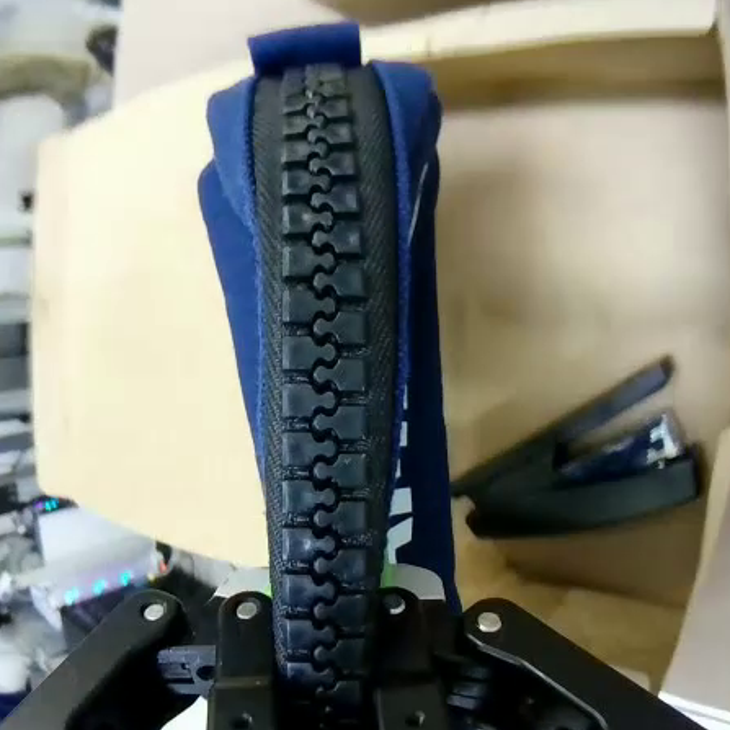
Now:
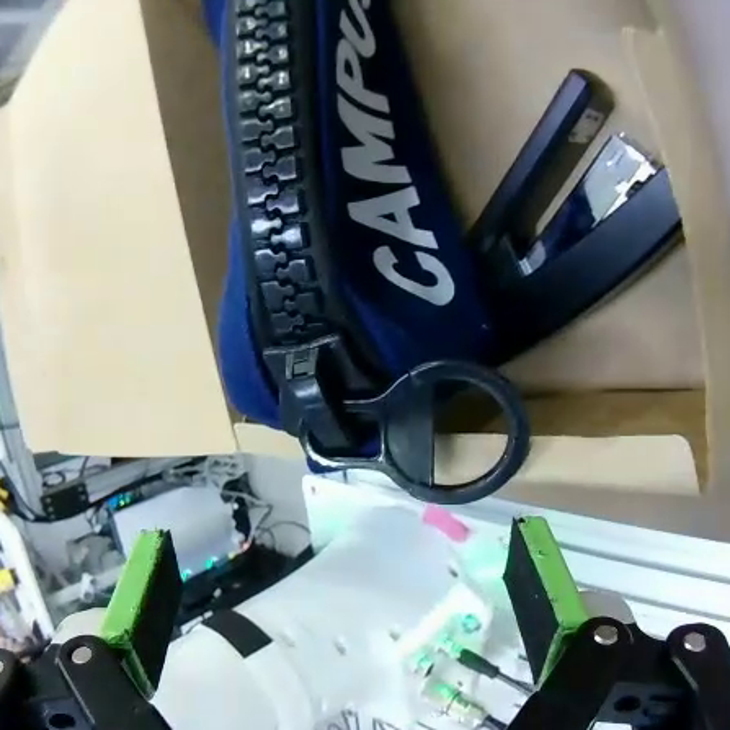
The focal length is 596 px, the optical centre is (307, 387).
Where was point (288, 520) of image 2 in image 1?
hidden
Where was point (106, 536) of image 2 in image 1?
[30, 538]
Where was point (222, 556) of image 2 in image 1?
[140, 575]
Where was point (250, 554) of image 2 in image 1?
[170, 578]
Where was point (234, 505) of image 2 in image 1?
hidden
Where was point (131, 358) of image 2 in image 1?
[194, 486]
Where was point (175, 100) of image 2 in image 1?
hidden
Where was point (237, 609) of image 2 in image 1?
hidden
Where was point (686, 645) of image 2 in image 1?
on the gripper
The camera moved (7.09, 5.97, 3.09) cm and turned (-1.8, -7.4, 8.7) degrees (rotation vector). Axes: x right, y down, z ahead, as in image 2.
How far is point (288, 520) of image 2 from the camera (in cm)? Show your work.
In image 1: hidden, so can't triangulate
Depth ≈ 186.3 cm
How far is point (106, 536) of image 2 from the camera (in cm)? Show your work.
In image 1: (30, 538)
Lens distortion: too large to triangulate
Depth ≈ 201.6 cm
